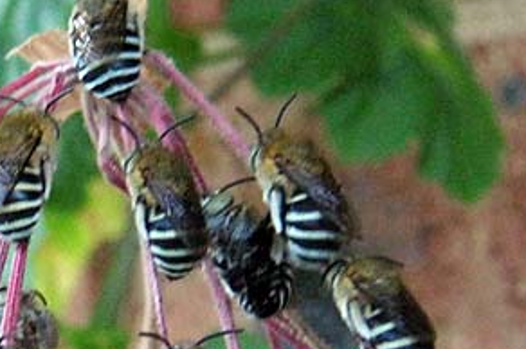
Looking through the camera, the bee clinging to stem near column 301, row 196 is about 0.16 m away.
